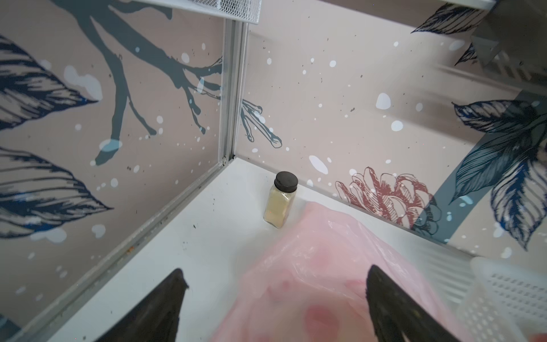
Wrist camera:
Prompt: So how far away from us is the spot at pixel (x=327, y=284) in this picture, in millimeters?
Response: 318

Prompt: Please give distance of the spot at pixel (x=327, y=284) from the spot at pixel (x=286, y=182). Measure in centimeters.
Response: 17.1

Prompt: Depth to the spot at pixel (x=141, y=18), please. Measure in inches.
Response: 10.1

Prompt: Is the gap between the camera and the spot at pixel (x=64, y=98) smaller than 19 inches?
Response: yes

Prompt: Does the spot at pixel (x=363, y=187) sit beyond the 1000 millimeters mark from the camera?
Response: no

